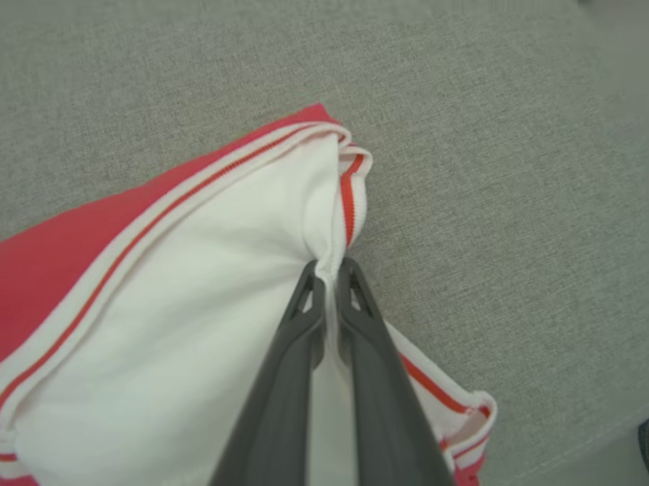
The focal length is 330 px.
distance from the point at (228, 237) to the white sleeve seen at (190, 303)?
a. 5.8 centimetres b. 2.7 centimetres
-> b. 2.7 centimetres
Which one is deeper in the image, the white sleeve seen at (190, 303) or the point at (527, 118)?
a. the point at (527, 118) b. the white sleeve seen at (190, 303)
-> a. the point at (527, 118)
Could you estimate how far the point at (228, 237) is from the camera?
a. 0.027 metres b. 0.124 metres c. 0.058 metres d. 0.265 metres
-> b. 0.124 metres
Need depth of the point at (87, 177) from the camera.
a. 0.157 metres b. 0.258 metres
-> a. 0.157 metres
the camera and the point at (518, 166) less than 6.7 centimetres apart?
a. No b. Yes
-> a. No
